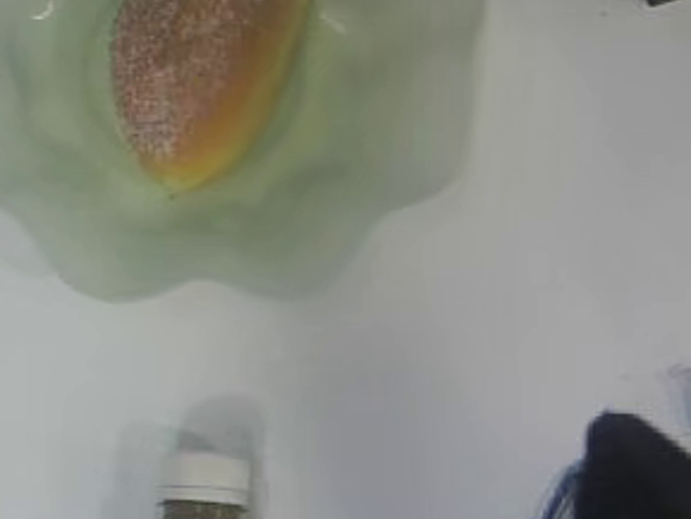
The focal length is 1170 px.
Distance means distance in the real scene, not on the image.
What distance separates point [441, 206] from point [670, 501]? 15.3 inches
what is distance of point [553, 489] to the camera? 18.6 inches
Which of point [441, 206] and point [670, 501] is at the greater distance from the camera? point [441, 206]
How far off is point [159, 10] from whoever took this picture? 16.7 inches
